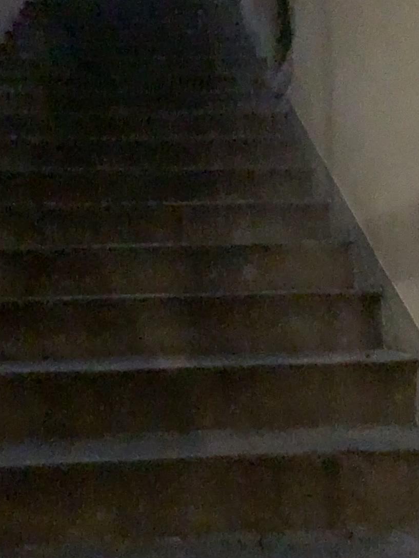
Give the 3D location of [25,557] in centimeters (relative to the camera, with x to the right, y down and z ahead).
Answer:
(-38, 57, 166)

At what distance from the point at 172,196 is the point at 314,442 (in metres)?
1.73

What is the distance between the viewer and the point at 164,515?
5.77 ft

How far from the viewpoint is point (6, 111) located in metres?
4.29

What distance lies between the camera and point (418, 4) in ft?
6.98

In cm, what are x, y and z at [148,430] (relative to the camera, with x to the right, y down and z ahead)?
(-15, 38, 203)

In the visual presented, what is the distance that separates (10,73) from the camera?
485 cm

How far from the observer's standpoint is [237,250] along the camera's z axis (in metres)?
2.92

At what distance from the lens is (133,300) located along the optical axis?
2.56m

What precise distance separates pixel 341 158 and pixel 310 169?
594mm

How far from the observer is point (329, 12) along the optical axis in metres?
3.15

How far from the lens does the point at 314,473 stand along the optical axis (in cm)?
181

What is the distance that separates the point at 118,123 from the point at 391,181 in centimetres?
207

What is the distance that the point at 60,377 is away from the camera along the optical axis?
2.15 metres

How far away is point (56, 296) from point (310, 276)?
2.68ft

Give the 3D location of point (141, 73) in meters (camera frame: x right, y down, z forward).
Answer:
(-0.40, -1.20, 4.86)
